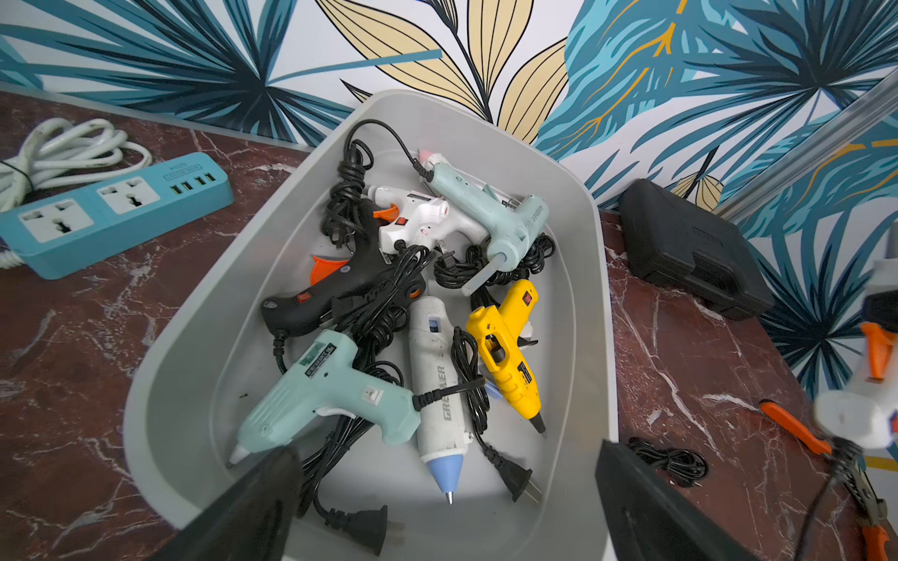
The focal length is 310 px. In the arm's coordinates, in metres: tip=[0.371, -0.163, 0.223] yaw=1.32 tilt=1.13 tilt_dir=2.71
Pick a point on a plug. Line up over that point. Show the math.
Plug: pixel (363, 524)
Going straight down, the gripper lands at: (356, 498)
Error right in the image ≈ 0.005 m
Error up in the image ≈ -0.015 m
Image right, in the arm's axes = (cos(yaw), sin(yaw)) = (cos(1.32), sin(1.32)) = (0.248, 0.969)
Image up, in the arm's axes = (-sin(yaw), cos(yaw)) = (-0.969, 0.248)
Move = error right × image right + error up × image up = 0.005 × (0.248, 0.969) + (-0.015) × (-0.969, 0.248) = (0.016, 0.001) m
Goal = tip + move = (0.371, -0.163) + (0.016, 0.001) = (0.387, -0.162) m
Length of the move = √(0.016² + 0.001²) = 0.016 m
Lined up before moving (within 0.02 m)? 0.016 < 0.02, so yes
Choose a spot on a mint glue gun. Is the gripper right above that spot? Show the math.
Mint glue gun: pixel (512, 226)
Going straight down, the gripper lands at: (356, 498)
Error right in the image ≈ 0.126 m
Error up in the image ≈ 0.248 m
Image right, in the arm's axes = (cos(yaw), sin(yaw)) = (cos(1.32), sin(1.32)) = (0.248, 0.969)
Image up, in the arm's axes = (-sin(yaw), cos(yaw)) = (-0.969, 0.248)
Move = error right × image right + error up × image up = 0.126 × (0.248, 0.969) + 0.248 × (-0.969, 0.248) = (-0.209, 0.184) m
Goal = tip + move = (0.371, -0.163) + (-0.209, 0.184) = (0.162, 0.021) m
Length of the move = √((-0.209)² + 0.184²) = 0.278 m
Lined up (within 0.02 m)? 0.278 ≥ 0.02, so no
